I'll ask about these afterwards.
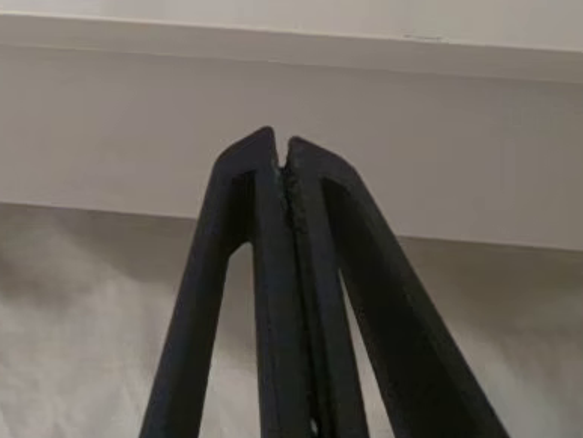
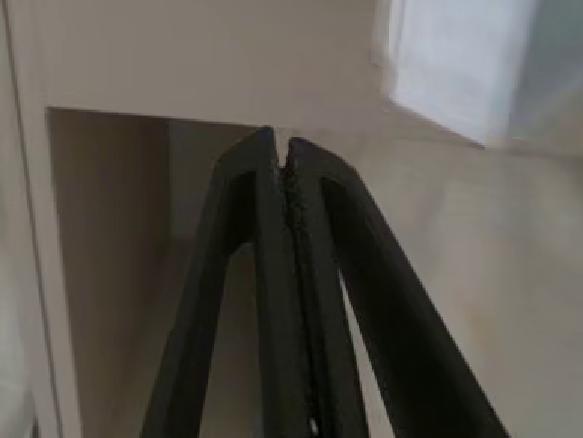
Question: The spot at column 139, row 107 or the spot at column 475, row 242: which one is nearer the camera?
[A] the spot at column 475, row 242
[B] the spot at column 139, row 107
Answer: B

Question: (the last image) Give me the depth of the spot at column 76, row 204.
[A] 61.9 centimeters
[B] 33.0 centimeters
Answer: A

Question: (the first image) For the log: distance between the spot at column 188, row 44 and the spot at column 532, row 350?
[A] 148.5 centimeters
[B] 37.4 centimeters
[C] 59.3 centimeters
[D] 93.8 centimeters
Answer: B

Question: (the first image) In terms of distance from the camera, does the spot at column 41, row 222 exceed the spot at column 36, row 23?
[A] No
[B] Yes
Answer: B

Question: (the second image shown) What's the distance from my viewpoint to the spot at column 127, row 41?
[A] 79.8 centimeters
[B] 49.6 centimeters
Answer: B

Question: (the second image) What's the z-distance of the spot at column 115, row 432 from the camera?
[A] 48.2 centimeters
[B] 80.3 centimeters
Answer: B

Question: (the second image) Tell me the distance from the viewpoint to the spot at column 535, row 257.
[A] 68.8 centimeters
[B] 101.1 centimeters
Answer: A

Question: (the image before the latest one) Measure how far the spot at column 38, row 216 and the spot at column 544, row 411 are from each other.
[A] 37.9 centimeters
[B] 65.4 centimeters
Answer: A

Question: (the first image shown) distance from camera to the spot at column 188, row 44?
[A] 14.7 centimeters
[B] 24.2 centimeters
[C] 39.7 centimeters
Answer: C

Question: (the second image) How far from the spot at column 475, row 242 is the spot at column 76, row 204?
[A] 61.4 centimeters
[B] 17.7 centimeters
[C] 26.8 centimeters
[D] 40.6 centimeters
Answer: C

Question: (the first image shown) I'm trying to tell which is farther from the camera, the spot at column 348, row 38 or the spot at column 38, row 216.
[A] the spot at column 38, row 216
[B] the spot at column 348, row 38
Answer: A

